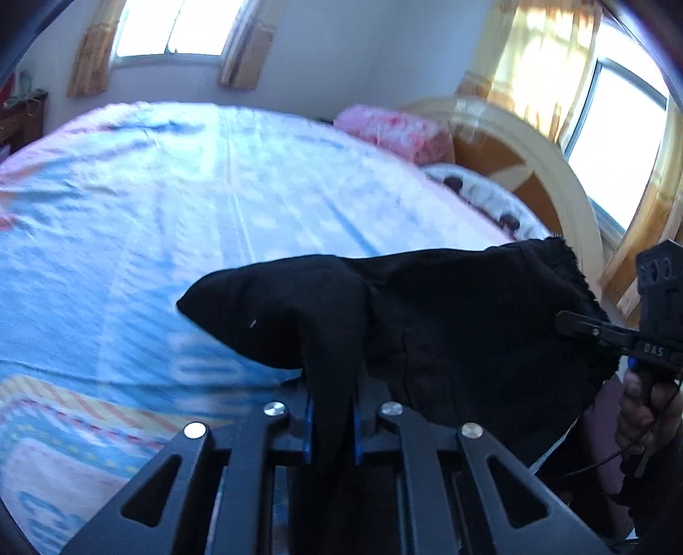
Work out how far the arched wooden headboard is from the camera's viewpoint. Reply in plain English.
I'd estimate 84.9 cm.
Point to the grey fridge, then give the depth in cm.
This image doesn't seem to have a grey fridge in it.
